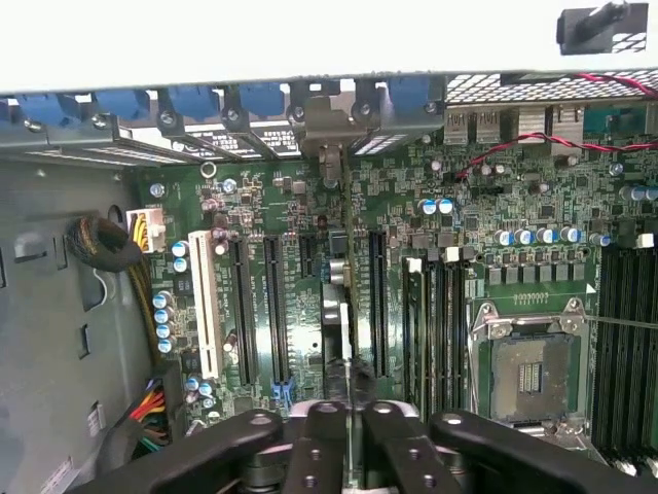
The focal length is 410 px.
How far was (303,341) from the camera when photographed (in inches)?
9.80

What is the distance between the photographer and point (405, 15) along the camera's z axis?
0.270 feet

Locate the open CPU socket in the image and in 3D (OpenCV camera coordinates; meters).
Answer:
(529,375), at (0.129, 0.079, 0.256)

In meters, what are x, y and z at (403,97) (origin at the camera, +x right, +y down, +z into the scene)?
(0.021, -0.044, 0.115)

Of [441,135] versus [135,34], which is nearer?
[135,34]

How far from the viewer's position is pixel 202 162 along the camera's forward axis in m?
0.228

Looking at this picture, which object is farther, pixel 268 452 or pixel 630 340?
pixel 630 340

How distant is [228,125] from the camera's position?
12.5cm

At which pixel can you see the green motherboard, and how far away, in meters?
[484,278], 0.247 meters

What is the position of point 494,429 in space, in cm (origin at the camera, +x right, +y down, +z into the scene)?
(4.1, 4.4, 10.0)

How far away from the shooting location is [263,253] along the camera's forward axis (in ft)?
0.786

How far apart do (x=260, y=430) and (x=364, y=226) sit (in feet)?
0.517

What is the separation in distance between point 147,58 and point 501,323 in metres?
0.234

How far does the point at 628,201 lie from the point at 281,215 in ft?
0.689

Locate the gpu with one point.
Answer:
(337, 328)

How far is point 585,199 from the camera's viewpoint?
24.2 centimetres

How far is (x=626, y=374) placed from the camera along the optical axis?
0.257 m

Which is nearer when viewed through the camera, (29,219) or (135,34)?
(135,34)

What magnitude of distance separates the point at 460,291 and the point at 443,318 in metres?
0.019

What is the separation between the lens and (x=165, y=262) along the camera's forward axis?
0.239 metres
